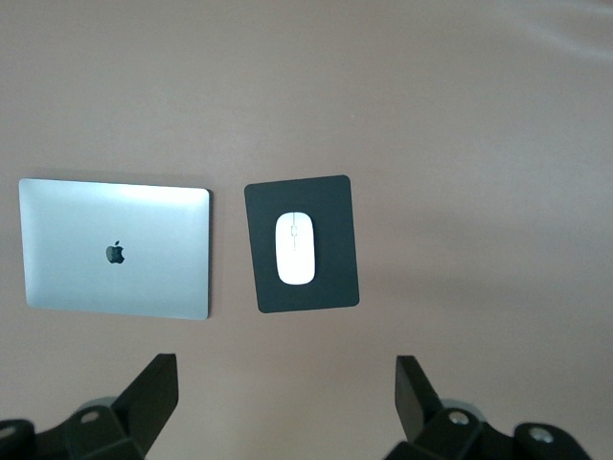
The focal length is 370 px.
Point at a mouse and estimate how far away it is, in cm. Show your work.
Position in the image: (294, 239)
Edges: (293, 212), (296, 284)
Span in pixels = sqrt((296 - 293)**2 + (284 - 212)**2) = 72 px
Physical span ~ 11.3 cm
Depth = focal length * physical span / span in pixels = 370 * 11.3 / 72 = 58.1 cm
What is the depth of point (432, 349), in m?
0.60
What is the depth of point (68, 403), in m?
0.64
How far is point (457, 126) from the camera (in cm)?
55.2
